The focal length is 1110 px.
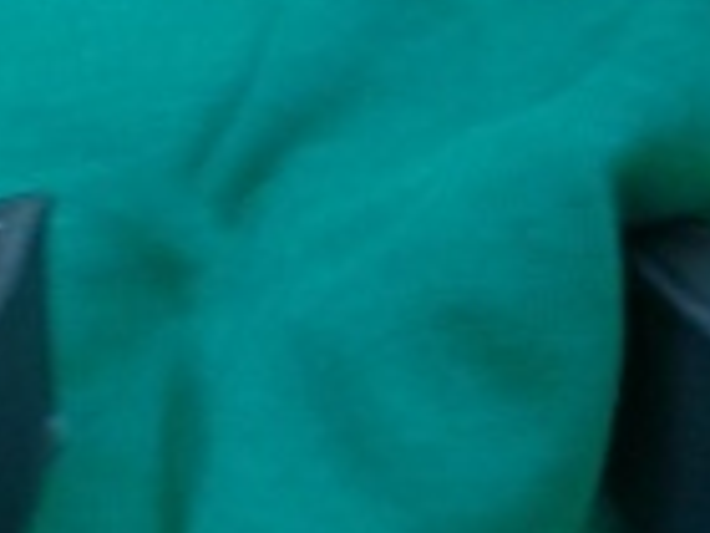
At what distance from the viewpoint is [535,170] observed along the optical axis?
0.09 m

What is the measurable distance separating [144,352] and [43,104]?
0.04m

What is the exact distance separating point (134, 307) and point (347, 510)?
34 mm

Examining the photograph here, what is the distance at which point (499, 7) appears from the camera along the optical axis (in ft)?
0.33

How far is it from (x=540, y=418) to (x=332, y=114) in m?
0.04

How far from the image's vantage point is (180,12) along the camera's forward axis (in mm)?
137

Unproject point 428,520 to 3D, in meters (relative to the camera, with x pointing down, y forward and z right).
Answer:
(0.019, 0.084, 0.005)

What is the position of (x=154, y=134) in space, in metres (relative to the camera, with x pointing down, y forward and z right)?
(-0.015, 0.123, -0.023)

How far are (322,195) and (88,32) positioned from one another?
49mm

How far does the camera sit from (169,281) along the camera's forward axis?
0.11m

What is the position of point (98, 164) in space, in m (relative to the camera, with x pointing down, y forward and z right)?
(-0.011, 0.121, -0.029)

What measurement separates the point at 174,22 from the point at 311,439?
67 mm

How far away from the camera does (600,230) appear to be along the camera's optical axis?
0.277 ft

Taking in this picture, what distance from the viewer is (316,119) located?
0.367ft

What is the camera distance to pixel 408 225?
0.290 feet

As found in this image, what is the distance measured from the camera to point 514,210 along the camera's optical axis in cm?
8.5

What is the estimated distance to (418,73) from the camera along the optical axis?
0.338 ft
